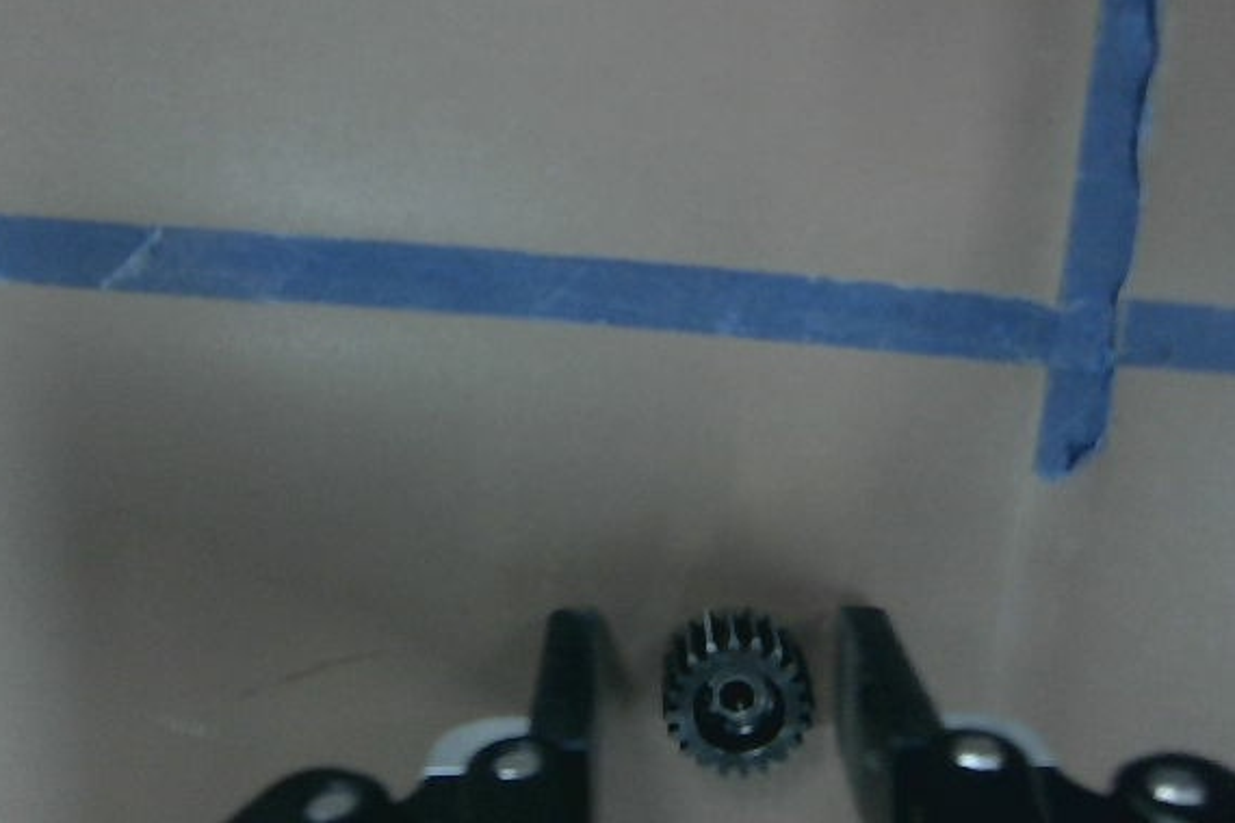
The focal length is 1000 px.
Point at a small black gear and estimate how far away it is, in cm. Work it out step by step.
Pixel: (735, 687)
Opposite edges: (664, 693), (811, 693)
Apparent size = 811 − 664 = 147 px
Actual size ≈ 2.2 cm
Distance = focal length × actual size ÷ apparent size = 1000 × 2.2 ÷ 147 = 15.0 cm
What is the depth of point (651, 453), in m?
0.151
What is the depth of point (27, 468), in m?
0.152
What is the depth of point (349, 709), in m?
0.157
